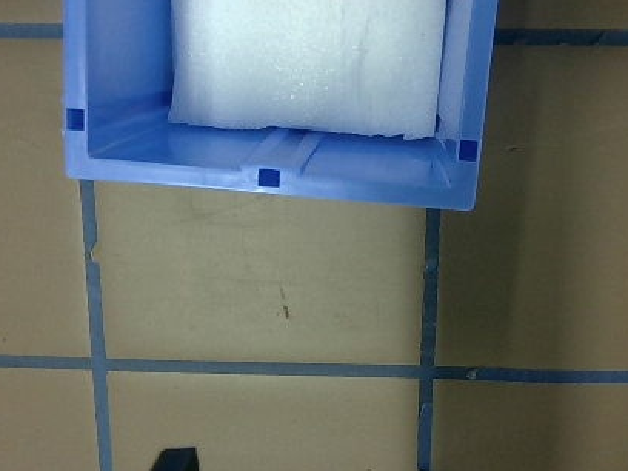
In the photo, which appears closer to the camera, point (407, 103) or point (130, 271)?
point (407, 103)

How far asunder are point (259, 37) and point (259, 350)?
223 millimetres

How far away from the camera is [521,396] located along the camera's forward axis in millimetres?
517

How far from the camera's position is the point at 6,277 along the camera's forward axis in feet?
1.724

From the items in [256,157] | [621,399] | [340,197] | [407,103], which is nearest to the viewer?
[340,197]

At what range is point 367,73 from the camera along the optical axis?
43.5cm

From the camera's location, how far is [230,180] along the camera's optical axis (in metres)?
0.364

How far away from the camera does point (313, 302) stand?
51.1cm

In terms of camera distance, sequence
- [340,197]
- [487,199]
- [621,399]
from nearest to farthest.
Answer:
[340,197] → [487,199] → [621,399]

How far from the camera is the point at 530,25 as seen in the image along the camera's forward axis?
1.469 feet

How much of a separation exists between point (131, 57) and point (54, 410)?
291 mm

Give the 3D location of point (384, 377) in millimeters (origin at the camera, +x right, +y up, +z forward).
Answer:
(51, -104, 522)

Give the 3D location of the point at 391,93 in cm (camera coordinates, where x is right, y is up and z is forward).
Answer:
(4.8, 8.8, 43.7)

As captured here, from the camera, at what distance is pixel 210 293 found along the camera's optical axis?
0.516 meters

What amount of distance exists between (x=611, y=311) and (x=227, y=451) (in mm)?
300

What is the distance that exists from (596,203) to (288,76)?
224 millimetres

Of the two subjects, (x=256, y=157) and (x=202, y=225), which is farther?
(x=202, y=225)

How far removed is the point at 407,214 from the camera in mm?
488

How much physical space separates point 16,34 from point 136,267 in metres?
0.174

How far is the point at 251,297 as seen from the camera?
1.685 feet

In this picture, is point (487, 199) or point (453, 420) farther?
point (453, 420)

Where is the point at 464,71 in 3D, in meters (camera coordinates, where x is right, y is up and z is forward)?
(0.073, 0.079, 0.339)

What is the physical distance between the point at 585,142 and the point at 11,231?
401 millimetres
